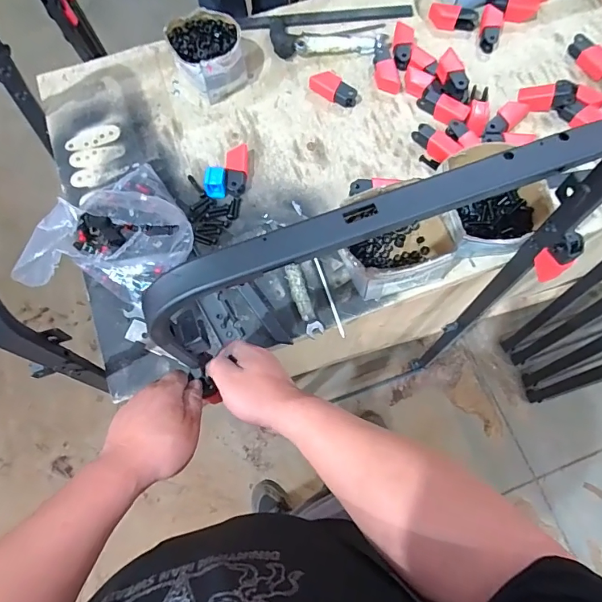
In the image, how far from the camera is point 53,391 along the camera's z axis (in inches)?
52.78

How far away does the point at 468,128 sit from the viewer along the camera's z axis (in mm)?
747

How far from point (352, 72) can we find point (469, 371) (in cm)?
102.6

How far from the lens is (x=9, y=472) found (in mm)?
1354

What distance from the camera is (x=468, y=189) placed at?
13.96 inches

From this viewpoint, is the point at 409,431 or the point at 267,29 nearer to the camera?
the point at 267,29

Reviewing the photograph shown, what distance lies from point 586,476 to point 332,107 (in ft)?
4.520

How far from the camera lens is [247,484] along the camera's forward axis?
1300mm

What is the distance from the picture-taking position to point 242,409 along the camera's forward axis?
0.428 m

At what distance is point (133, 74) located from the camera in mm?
799

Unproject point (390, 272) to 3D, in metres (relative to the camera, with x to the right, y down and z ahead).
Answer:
(0.124, -0.039, 0.597)

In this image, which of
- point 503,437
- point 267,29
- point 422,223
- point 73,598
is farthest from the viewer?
point 503,437

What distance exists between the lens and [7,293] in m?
1.426

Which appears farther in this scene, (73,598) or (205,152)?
(205,152)

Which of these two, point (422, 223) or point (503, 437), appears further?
point (503, 437)

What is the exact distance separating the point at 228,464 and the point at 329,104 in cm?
105.3

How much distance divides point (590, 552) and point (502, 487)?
298 millimetres

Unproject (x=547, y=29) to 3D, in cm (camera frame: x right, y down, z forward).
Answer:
(48.5, -53.5, 84.5)

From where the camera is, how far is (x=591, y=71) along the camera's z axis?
31.76 inches

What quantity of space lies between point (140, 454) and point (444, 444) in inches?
45.83

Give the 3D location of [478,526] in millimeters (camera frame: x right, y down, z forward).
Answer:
(122, 155, 296)

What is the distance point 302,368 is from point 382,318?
45.6 centimetres

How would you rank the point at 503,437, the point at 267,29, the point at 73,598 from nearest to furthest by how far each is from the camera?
1. the point at 73,598
2. the point at 267,29
3. the point at 503,437
